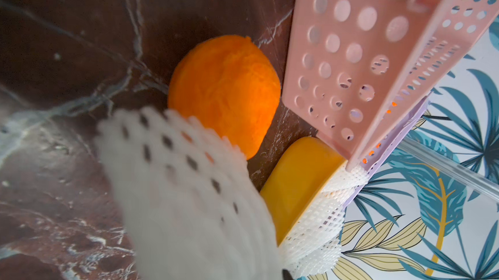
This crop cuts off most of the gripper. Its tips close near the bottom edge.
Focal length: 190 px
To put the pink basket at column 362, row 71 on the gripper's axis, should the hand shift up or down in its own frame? Up
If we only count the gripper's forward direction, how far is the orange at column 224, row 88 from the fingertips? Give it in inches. 0.9 in
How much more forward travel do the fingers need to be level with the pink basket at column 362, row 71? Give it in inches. 2.2 in
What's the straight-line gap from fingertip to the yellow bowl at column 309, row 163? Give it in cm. 15.3 cm
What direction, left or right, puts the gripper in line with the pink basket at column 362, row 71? Right
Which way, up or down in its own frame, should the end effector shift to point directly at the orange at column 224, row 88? Up
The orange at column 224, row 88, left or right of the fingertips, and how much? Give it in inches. 0.4 in to the left
